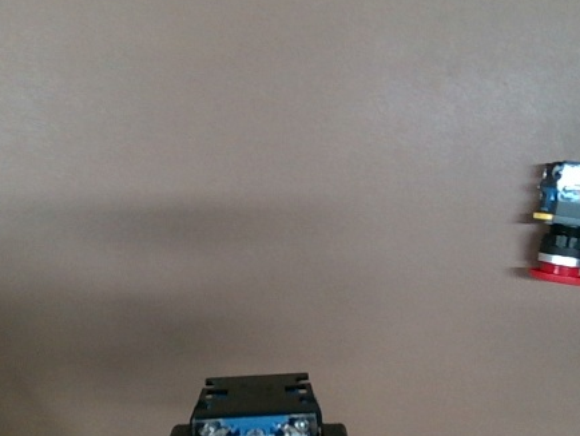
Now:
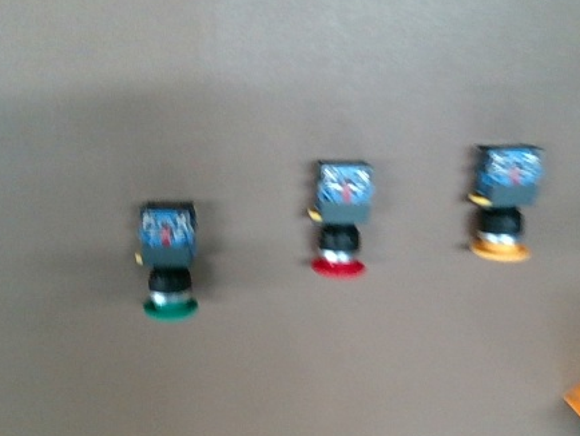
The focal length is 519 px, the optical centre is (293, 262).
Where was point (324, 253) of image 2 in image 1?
[546, 258]
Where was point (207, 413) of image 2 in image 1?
[380, 430]
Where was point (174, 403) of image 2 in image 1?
[347, 412]
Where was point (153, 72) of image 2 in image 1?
[397, 61]
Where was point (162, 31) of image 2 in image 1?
[414, 23]
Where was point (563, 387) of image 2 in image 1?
out of view
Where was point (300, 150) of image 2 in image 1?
[530, 151]
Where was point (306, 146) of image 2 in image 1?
[537, 148]
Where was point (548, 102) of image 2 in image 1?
out of view
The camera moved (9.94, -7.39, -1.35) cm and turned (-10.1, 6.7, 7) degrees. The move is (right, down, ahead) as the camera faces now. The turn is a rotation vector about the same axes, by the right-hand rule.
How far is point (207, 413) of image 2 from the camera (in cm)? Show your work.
In image 1: (380, 430)
Lens distortion: small
With the camera's turn undone = (380, 430) rotated by (10.1, -6.7, -7) degrees = (330, 324)
Shift in x = 330 − 207 = 123 px
Pixels from centre = 330 − 293 = 37 px
Depth = (focal length × move right − pixels from centre × move ahead) / shift = (519 × 9.94 − 37 × (-1.35)) / 123 = (5158.86 − (-49.95)) / 123 = 5208.81 / 123 = 42.3 cm
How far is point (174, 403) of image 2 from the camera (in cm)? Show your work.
In image 1: (347, 412)
Lens distortion: small
With the camera's turn undone = (347, 412) rotated by (10.1, -6.7, -7) degrees = (297, 313)
Shift in x = 297 − 174 = 123 px
Pixels from centre = 297 − 293 = 4 px
Depth = (focal length × move right − pixels from centre × move ahead) / shift = (519 × 9.94 − 4 × (-1.35)) / 123 = (5158.86 − (-5.4)) / 123 = 5164.26 / 123 = 42.0 cm
